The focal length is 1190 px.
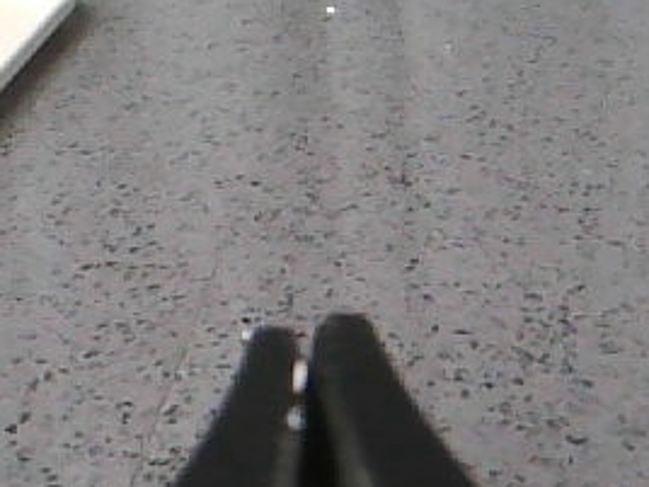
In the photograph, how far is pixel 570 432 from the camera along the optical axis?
0.809 ft

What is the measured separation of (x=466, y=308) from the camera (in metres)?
0.28

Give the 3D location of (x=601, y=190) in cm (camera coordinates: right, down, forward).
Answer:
(7.6, -1.5, 32.9)

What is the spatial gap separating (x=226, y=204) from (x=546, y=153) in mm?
96

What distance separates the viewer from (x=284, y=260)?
297 millimetres

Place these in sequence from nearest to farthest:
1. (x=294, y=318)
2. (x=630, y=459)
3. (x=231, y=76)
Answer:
1. (x=630, y=459)
2. (x=294, y=318)
3. (x=231, y=76)

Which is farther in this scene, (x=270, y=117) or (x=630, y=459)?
(x=270, y=117)

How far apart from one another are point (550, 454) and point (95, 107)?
19.1cm

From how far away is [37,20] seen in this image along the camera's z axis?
396 millimetres

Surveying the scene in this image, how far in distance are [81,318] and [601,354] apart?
0.12 metres

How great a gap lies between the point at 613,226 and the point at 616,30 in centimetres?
14.0

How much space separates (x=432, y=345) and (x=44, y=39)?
19.5 cm

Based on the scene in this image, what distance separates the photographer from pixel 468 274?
0.29 meters

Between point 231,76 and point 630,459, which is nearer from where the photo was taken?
point 630,459

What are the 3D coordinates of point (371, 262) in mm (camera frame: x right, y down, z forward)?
(12, 5, 296)

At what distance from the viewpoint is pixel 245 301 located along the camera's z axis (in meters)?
0.28

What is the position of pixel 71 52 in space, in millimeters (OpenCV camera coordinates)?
(-87, -66, 406)

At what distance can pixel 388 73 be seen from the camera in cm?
39.4

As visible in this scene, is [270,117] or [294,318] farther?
[270,117]

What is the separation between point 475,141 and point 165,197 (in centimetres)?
9.4

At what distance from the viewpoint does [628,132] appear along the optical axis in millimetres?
359

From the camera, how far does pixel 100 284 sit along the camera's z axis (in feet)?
0.94

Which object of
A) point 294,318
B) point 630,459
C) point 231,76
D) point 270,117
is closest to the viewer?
point 630,459
